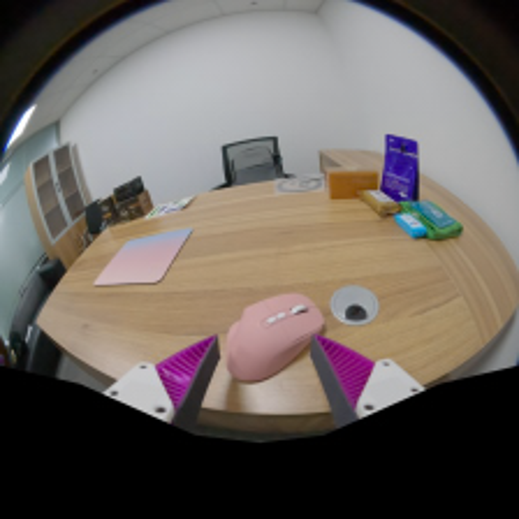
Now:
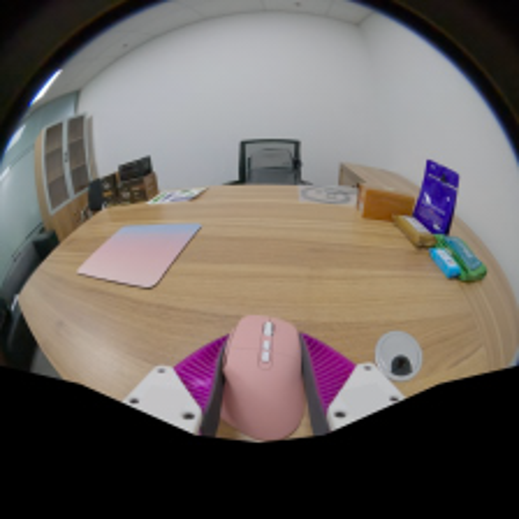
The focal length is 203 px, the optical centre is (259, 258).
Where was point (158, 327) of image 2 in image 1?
[166, 308]
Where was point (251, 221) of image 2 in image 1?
[233, 218]
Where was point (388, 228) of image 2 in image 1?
[354, 204]
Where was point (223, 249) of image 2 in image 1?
[211, 244]
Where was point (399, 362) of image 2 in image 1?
[354, 310]
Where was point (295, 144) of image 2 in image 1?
[273, 140]
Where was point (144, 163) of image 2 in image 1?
[136, 183]
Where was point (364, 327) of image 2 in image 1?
[321, 285]
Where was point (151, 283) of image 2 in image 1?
[157, 279]
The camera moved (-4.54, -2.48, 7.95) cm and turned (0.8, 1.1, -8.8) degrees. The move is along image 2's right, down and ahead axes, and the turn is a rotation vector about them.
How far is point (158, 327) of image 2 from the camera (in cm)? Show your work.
Match in image 1: (166, 308)
Lens distortion: too large to triangulate
Estimated depth ≈ 21.6 cm
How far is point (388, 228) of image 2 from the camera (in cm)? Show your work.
Match in image 1: (354, 204)
Lens distortion: too large to triangulate
Estimated depth ≈ 40.4 cm
